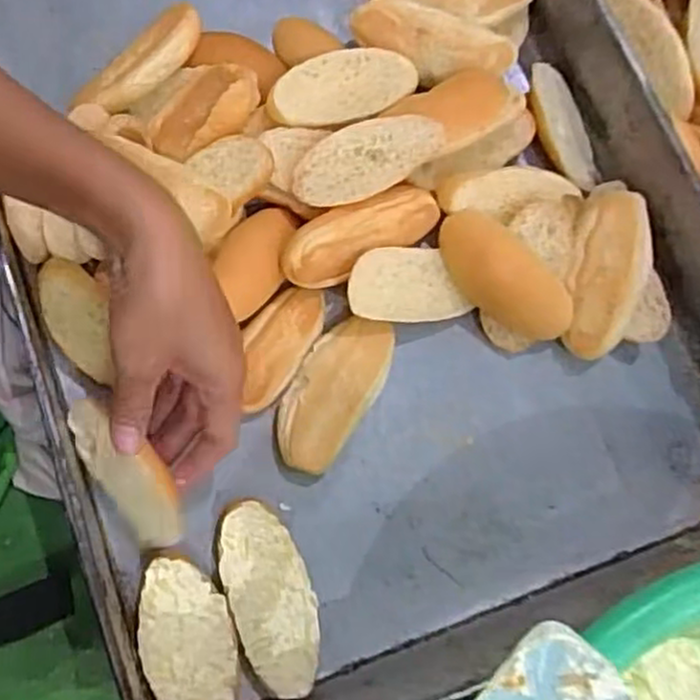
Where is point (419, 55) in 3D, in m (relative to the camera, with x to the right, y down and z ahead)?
(0.039, -0.178, 0.437)

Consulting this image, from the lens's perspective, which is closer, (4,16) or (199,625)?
(199,625)

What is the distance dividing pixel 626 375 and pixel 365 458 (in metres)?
0.162

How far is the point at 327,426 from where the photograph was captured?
0.401 meters

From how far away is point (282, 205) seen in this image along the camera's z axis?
417mm

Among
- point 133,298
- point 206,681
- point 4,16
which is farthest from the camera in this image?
point 4,16

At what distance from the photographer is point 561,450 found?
1.459 ft

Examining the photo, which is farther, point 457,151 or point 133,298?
point 457,151

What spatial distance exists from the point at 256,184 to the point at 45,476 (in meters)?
0.207

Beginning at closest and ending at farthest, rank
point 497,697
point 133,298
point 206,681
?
1. point 497,697
2. point 133,298
3. point 206,681

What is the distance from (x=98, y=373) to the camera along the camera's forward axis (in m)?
0.381

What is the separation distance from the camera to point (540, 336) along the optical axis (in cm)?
43.6

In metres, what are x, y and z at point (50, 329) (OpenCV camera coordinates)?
(-0.163, -0.011, 0.370)

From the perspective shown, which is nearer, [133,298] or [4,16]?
[133,298]

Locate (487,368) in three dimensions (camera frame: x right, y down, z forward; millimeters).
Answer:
(75, 9, 444)

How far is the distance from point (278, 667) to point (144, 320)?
0.631 ft

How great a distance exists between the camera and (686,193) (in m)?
0.426

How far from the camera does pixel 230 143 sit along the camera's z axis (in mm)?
387

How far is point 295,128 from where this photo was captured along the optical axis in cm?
40.9

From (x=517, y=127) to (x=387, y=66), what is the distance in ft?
0.284

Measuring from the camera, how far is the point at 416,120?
0.398 m

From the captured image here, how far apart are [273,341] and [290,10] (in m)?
0.222

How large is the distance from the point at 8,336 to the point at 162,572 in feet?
0.504
